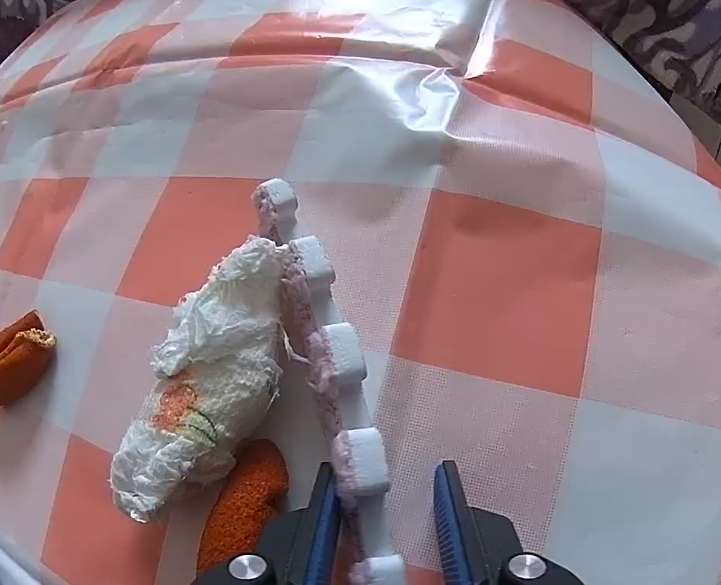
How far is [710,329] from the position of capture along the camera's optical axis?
119mm

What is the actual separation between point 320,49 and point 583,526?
20.7 centimetres

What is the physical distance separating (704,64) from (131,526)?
0.414 m

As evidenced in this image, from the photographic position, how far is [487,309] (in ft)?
0.442

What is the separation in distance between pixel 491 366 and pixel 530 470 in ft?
0.102

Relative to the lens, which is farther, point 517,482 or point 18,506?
point 18,506

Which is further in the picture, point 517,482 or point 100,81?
point 100,81

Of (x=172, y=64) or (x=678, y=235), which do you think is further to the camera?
(x=172, y=64)

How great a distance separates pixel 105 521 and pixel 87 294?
0.091 m

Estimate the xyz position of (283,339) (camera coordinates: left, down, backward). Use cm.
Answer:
(2.2, 1.3, -13.4)

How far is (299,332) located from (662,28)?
12.74 inches

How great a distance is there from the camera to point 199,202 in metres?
0.177

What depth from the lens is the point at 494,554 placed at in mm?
77

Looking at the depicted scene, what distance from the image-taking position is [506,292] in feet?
0.444

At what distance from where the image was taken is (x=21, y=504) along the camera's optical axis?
144 mm

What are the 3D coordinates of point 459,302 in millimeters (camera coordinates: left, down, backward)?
(-29, 3, -137)

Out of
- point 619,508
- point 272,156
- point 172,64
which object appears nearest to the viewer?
point 619,508

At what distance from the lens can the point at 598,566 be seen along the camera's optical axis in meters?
0.100

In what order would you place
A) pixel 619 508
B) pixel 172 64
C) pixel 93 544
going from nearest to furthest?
pixel 619 508 → pixel 93 544 → pixel 172 64

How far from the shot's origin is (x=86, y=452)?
14.7 cm

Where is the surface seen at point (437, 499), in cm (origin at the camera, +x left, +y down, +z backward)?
(-1.9, 5.1, -11.0)

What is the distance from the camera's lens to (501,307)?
13.4 centimetres

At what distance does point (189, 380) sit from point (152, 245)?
0.261 ft
